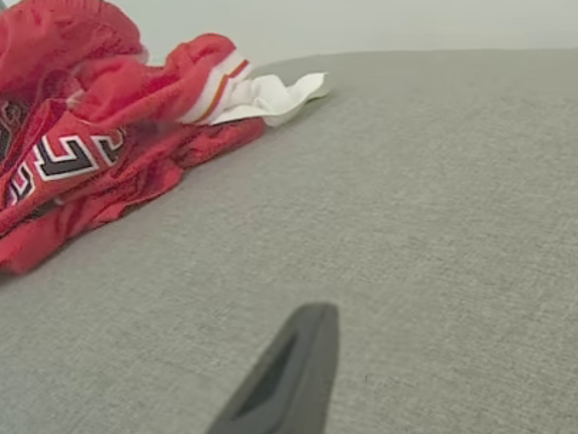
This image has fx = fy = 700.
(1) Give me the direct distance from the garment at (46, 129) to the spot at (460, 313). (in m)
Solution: My estimate is 0.284 metres.
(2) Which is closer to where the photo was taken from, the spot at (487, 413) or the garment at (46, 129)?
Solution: The spot at (487, 413) is in front.
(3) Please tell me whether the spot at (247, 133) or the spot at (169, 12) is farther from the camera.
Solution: The spot at (169, 12) lies farther out.
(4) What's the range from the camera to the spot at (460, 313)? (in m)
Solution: Somewhere near 0.236 metres.
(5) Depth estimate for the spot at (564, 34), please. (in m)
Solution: Estimated at 0.599 metres.
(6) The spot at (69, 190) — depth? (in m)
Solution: Approximately 0.432 metres.
